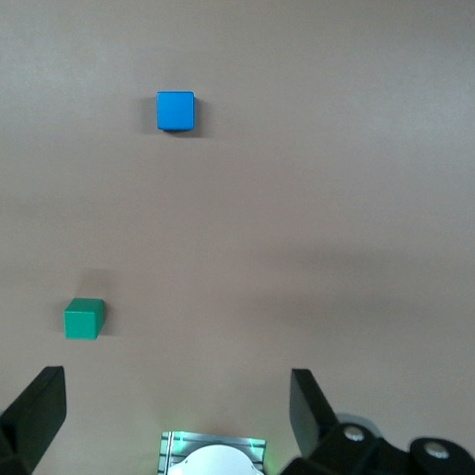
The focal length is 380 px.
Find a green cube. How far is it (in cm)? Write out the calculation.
Pixel: (84, 312)
Edges: (63, 318), (104, 318)
Apparent size = 104 - 63 = 41 px
Physical size ~ 6.3 cm
Distance = focal length * physical size / apparent size = 380 * 6.3 / 41 = 58.4 cm
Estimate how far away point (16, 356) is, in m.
0.665
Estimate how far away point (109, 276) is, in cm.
63.0
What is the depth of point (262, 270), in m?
0.631
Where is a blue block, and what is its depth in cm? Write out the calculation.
Pixel: (175, 104)
Edges: (176, 91), (176, 131)
Apparent size = 131 - 91 = 40 px
Physical size ~ 5.2 cm
Distance = focal length * physical size / apparent size = 380 * 5.2 / 40 = 49.4 cm
